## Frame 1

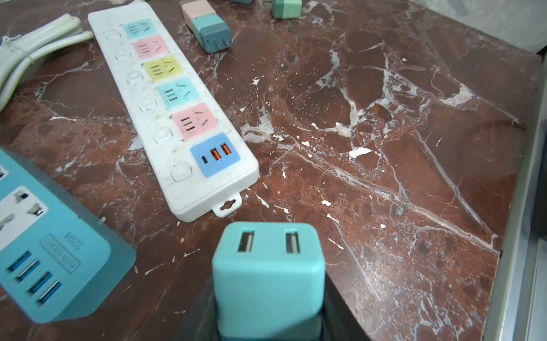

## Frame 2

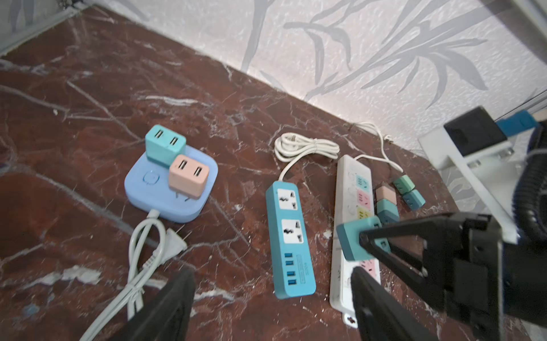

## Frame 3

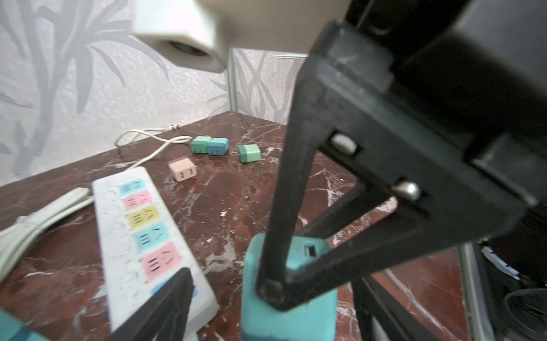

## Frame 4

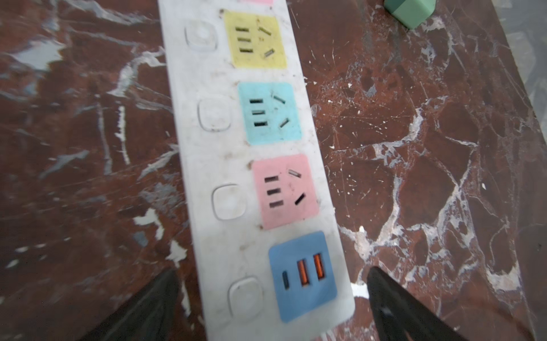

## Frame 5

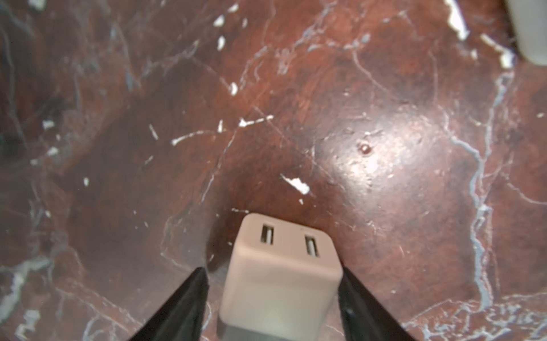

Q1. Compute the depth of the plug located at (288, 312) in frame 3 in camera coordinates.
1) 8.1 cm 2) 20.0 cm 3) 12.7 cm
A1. 1)

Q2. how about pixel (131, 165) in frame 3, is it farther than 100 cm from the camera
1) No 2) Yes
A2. 1)

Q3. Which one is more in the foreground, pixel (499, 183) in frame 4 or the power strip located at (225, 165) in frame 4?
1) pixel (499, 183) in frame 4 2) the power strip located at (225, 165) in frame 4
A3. 2)

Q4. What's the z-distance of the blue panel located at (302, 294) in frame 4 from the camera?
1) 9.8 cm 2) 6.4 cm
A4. 1)

